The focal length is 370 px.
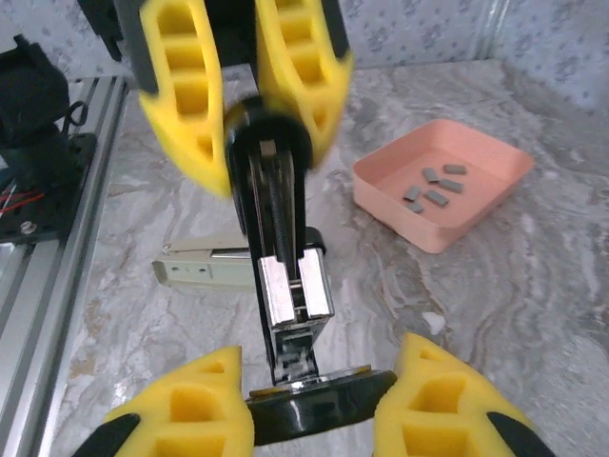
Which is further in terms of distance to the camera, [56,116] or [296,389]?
[56,116]

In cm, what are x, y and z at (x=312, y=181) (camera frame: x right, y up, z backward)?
(0.8, 5.7, -44.9)

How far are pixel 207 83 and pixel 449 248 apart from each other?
1.039 feet

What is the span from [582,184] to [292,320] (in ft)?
1.628

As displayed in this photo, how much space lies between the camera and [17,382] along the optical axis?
273mm

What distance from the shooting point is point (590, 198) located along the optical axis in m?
0.430

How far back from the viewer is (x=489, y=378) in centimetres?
27.8

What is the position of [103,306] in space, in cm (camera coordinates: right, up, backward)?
(-17.6, -6.7, -32.0)

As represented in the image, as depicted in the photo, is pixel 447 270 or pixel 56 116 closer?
pixel 447 270

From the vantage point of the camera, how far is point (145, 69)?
4.36 inches

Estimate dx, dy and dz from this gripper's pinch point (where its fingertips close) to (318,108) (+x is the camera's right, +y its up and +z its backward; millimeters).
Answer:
(3, 74, -26)

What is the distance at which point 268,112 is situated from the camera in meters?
0.109

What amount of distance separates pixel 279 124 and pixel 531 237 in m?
0.369

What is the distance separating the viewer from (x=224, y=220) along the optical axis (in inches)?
15.67

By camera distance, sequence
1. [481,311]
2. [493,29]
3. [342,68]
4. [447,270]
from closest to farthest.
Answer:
[342,68]
[481,311]
[447,270]
[493,29]

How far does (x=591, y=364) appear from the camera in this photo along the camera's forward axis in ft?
0.940

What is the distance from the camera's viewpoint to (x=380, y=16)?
0.700 metres

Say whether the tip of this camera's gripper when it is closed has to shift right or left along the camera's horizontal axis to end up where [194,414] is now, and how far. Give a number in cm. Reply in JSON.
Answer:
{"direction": "left", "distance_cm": 2.1}

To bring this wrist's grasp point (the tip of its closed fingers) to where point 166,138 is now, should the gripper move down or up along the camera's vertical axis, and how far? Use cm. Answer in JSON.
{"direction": "up", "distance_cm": 6.3}

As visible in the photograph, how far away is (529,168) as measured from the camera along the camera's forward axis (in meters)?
0.397

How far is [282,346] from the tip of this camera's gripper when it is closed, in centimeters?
1.8

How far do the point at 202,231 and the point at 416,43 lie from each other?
0.627 m

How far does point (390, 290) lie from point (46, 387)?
28.3cm

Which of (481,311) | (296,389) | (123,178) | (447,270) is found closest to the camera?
(296,389)

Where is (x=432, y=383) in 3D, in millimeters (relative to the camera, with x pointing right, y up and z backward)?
(25, -30, -72)

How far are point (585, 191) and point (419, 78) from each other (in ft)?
1.146

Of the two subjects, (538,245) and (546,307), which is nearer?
(546,307)
